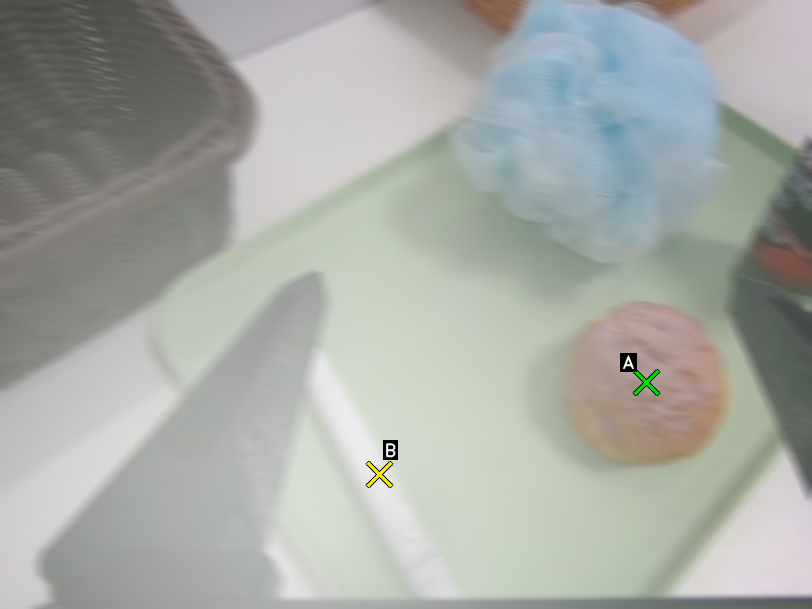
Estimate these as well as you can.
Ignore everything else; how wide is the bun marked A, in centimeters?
Probably around 6.9 cm.
